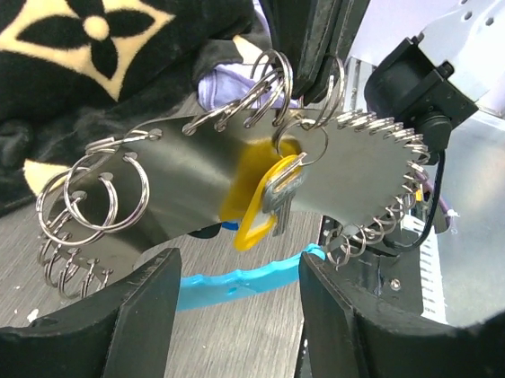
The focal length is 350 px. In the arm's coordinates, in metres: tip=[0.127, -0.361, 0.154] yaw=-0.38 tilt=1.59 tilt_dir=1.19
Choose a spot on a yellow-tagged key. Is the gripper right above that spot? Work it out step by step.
Yellow-tagged key: at (270, 202)
Spot straight below the gripper: (238, 256)
Gap right in the picture ≈ 0.004 m
Gap up in the picture ≈ -0.002 m
Picture right, in the arm's axes = (cos(yaw), sin(yaw)) = (cos(-0.38), sin(-0.38)) = (0.929, -0.371)
Picture up, in the arm's axes = (-sin(yaw), cos(yaw)) = (0.371, 0.929)
Move = gap right × picture right + gap up × picture up = 0.004 × (0.929, -0.371) + (-0.002) × (0.371, 0.929) = (0.003, -0.003) m
Goal = tip + move = (0.127, -0.361) + (0.003, -0.003) = (0.130, -0.364) m
Distance to move = √(0.003² + (-0.003)²) = 0.004 m
Lined up (within 0.02 m)? 0.004 < 0.02, so yes
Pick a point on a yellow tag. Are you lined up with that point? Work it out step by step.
Yellow tag: at (248, 215)
Spot straight below the gripper: (238, 256)
Gap right in the picture ≈ -0.003 m
Gap up in the picture ≈ -0.003 m
Picture right, in the arm's axes = (cos(yaw), sin(yaw)) = (cos(-0.38), sin(-0.38)) = (0.929, -0.371)
Picture up, in the arm's axes = (-sin(yaw), cos(yaw)) = (0.371, 0.929)
Move = gap right × picture right + gap up × picture up = -0.003 × (0.929, -0.371) + (-0.003) × (0.371, 0.929) = (-0.004, -0.002) m
Goal = tip + move = (0.127, -0.361) + (-0.004, -0.002) = (0.123, -0.363) m
Distance to move = √((-0.004)² + (-0.002)²) = 0.004 m
Lined up (within 0.02 m)? 0.004 < 0.02, so yes
